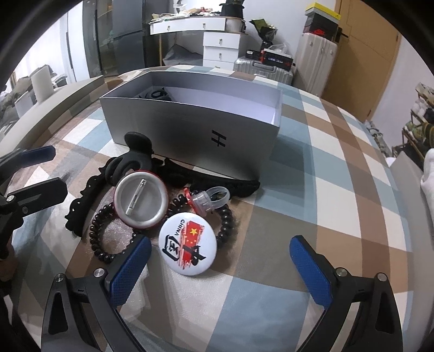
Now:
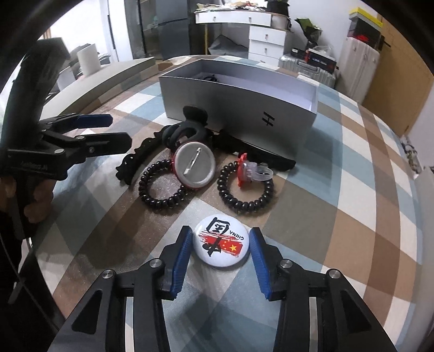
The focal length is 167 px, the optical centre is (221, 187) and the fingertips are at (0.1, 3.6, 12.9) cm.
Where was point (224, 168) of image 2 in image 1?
[173, 201]
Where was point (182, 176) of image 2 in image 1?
[125, 216]
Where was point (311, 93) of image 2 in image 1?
[273, 97]
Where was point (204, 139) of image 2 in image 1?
[150, 171]
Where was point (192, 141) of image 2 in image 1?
[134, 173]
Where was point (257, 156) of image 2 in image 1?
[211, 185]
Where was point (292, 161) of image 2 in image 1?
[256, 183]
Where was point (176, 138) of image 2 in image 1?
[120, 176]
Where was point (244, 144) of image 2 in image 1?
[196, 173]
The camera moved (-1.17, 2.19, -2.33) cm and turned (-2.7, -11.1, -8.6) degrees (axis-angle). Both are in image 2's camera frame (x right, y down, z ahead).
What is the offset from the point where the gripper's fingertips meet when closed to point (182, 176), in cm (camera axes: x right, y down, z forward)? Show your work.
In image 1: (125, 216)
Lens distortion: too large to triangulate
Depth: about 13.4 cm
Right of the camera = (x - centre x) * depth / focal length = (182 - 221) * 13.4 / 167 = -3.1 cm
Down from the camera = (y - centre y) * depth / focal length = (176 - 187) * 13.4 / 167 = -0.9 cm
From the fingertips = (right, down, depth) - fingertips = (-3.1, -0.9, 13.4) - (0.1, 3.6, 12.9) = (-3.2, -4.5, 0.5) cm
Between the fingers? no
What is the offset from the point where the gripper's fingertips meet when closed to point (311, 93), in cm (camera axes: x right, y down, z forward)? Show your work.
In image 1: (273, 97)
Lens distortion: too large to triangulate
Depth: about 17.1 cm
Right of the camera: about 11.8 cm
Down from the camera: about -12.4 cm
From the fingertips = (right, down, depth) - fingertips = (11.8, -12.4, 17.1) - (0.1, 3.6, 12.9) = (11.7, -16.0, 4.2) cm
Between the fingers? no
